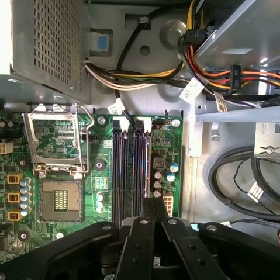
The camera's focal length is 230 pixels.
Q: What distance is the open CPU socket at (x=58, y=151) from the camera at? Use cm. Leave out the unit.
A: 22.3
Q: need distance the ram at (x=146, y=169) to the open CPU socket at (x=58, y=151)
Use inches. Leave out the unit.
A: 3.5
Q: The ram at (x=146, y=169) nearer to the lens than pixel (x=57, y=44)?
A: Nope.
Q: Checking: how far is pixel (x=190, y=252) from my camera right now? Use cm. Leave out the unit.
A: 8.6
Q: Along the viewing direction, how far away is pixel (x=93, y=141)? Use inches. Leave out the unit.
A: 8.7
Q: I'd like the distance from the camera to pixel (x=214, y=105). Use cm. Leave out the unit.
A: 23.0
